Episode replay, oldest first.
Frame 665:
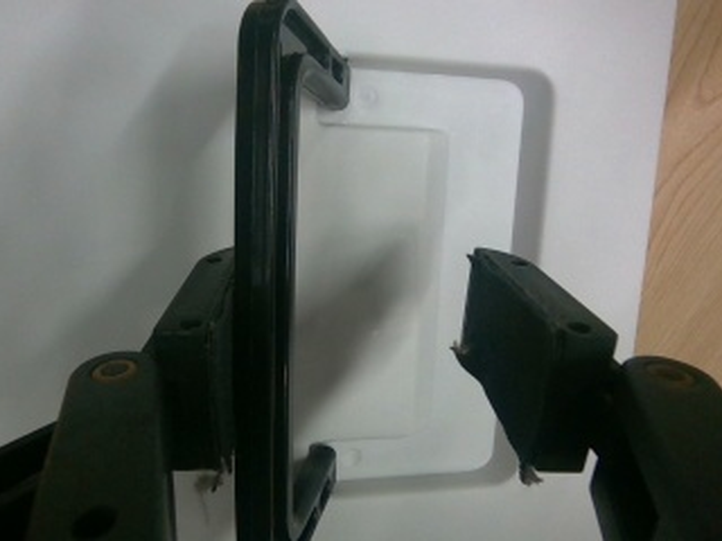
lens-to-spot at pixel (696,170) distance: 170 millimeters
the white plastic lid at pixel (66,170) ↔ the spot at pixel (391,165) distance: 81 millimeters
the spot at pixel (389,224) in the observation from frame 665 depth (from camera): 131 millimeters
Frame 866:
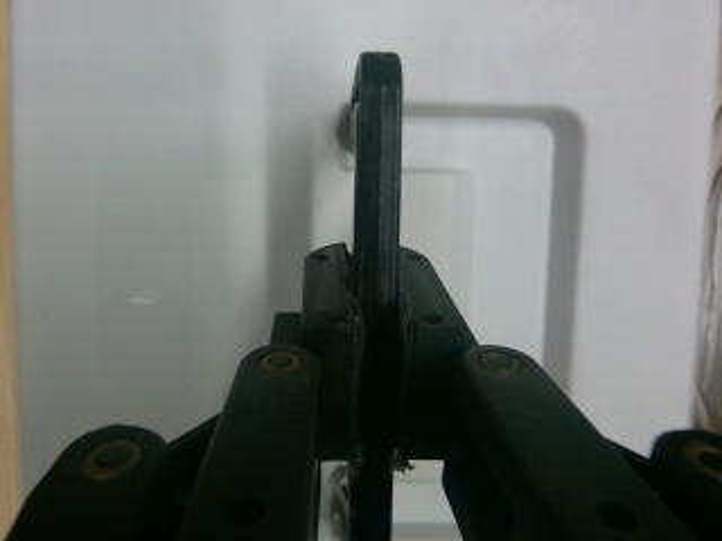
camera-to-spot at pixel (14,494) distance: 270 millimeters
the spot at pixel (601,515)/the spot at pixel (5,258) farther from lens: the spot at pixel (5,258)
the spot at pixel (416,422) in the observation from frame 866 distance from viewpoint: 81 millimeters
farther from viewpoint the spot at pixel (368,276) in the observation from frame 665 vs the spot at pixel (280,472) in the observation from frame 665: the spot at pixel (368,276) in the observation from frame 665
